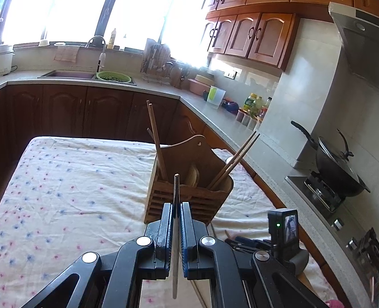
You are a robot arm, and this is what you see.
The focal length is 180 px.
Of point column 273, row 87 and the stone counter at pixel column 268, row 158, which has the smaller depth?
stone counter at pixel column 268, row 158
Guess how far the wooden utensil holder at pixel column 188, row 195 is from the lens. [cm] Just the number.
30.6
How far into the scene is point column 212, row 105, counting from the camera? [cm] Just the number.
140.8
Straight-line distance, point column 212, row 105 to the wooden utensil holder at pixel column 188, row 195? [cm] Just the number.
121.4
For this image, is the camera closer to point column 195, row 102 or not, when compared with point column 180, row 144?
no
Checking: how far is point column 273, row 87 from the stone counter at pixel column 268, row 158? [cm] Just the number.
73.2
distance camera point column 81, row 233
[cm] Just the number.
25.1
